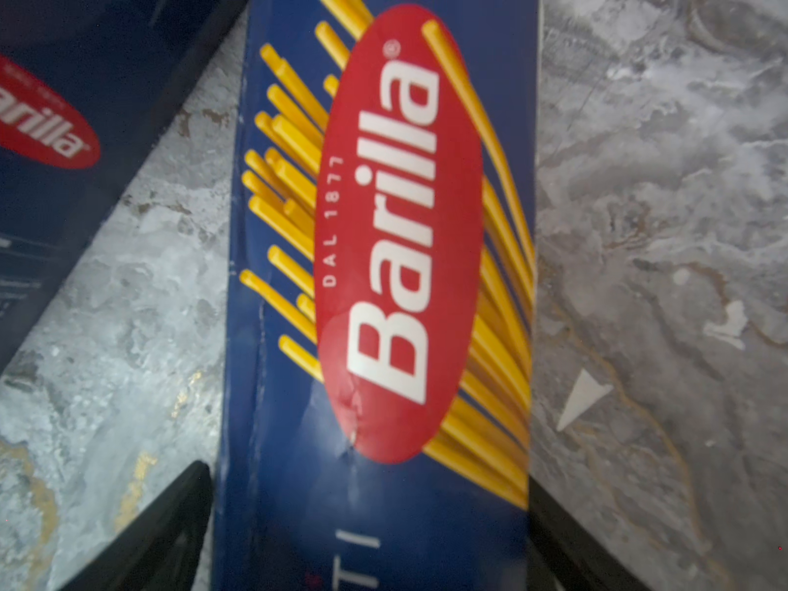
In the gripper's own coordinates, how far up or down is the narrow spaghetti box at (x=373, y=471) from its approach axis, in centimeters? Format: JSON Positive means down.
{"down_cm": -3.2}
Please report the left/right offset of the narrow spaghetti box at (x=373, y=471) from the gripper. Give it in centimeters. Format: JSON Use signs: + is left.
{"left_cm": -0.6}
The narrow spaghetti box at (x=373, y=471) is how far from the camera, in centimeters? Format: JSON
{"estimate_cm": 6.1}
